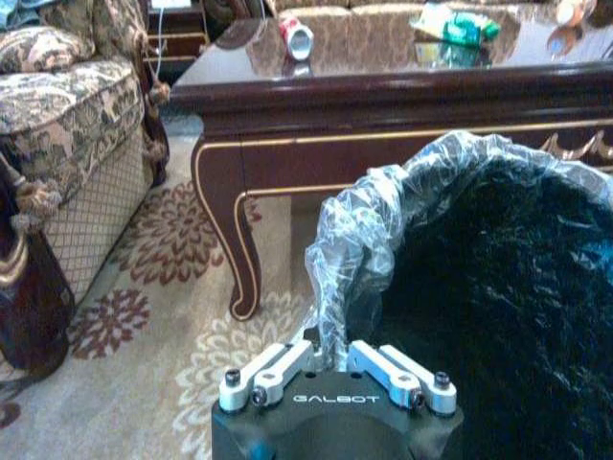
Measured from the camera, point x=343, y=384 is 13cm away.
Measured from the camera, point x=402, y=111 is 67cm away.
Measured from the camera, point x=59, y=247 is 85cm away.
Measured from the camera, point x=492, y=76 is 64cm away.
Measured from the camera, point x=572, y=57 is 67cm away.
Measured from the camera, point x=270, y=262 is 110cm away.
